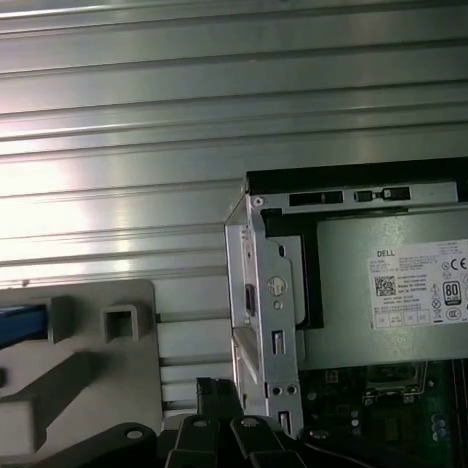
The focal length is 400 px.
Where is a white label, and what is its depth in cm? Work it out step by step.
Position in the image: (457, 280)
Opposite edges: (439, 242), (445, 323)
Apparent size = √((445 - 439)² + (323 - 242)²) = 81 px
True size ≈ 4.2 cm
Depth = focal length × true size / apparent size = 400 × 4.2 / 81 = 20.7 cm
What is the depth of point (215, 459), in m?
0.090
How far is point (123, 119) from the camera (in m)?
0.372
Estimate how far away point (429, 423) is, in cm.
33.4
